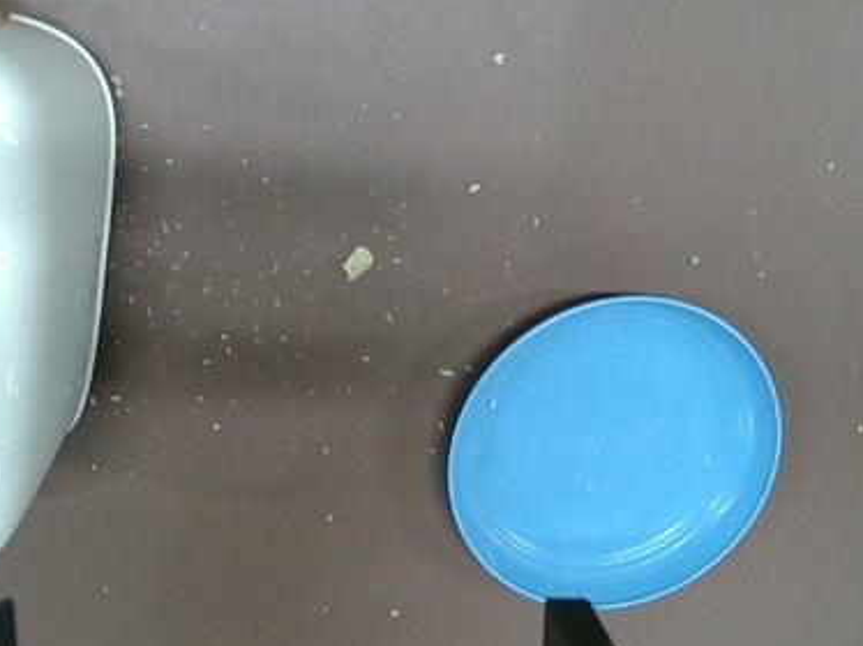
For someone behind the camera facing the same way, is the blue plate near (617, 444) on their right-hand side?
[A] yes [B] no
A
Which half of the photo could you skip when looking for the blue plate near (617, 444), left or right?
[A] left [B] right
A
